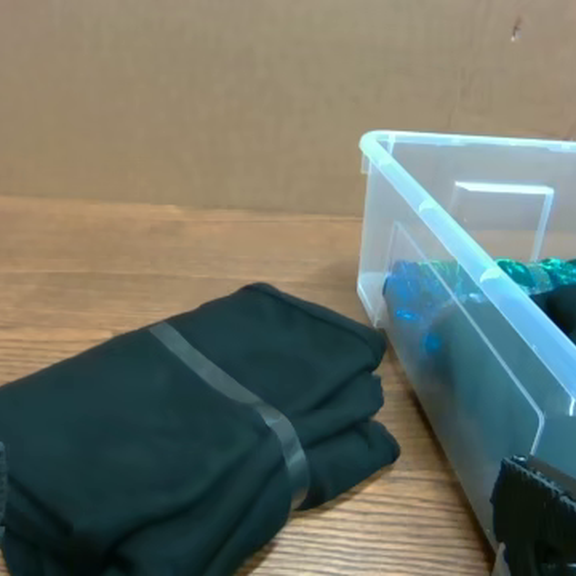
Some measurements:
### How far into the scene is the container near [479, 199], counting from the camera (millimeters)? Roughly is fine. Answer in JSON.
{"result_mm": 452}

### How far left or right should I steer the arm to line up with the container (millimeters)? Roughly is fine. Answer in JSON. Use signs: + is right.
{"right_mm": 196}

